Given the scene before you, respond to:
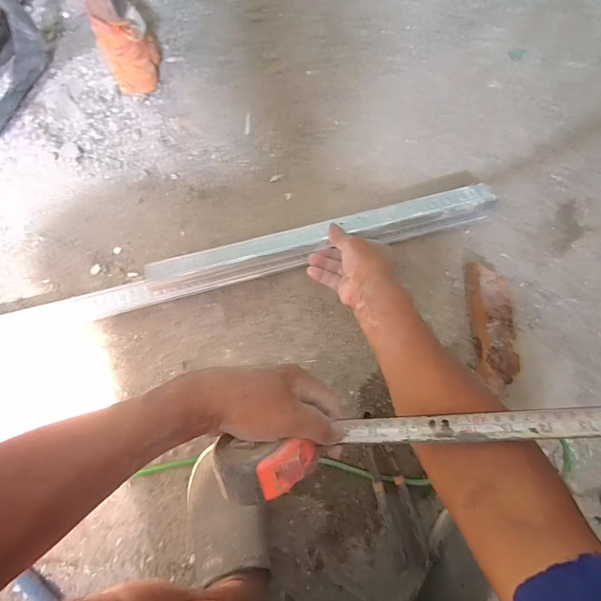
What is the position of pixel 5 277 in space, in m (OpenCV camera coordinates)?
(-0.396, -0.031, 0.488)

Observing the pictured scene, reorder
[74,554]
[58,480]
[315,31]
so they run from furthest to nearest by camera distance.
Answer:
1. [315,31]
2. [74,554]
3. [58,480]

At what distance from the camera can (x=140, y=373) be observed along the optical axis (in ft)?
1.652

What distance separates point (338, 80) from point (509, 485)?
568mm

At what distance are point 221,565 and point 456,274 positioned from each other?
0.509 metres

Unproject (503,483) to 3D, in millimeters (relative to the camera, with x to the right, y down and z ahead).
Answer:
(151, 137, 272)

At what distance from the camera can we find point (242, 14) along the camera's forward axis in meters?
0.539

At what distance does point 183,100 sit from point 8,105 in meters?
0.227

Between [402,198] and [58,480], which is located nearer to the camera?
[58,480]

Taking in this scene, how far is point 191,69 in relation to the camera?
0.530 metres

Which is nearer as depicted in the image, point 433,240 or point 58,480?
point 58,480

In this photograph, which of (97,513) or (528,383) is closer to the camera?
(97,513)

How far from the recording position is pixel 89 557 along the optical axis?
18.74 inches

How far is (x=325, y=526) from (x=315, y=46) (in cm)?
70.9

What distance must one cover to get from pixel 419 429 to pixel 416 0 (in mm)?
657

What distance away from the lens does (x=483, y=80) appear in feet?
1.983

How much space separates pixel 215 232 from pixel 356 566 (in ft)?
1.699

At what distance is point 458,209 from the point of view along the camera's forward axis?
51.5cm

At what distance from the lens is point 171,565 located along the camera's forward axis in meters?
0.487

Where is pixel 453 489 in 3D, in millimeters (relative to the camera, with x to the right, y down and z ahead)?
(124, 154, 297)

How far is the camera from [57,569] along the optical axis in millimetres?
466

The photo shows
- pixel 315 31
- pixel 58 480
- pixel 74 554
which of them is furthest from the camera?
pixel 315 31

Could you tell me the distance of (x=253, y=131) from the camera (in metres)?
0.532
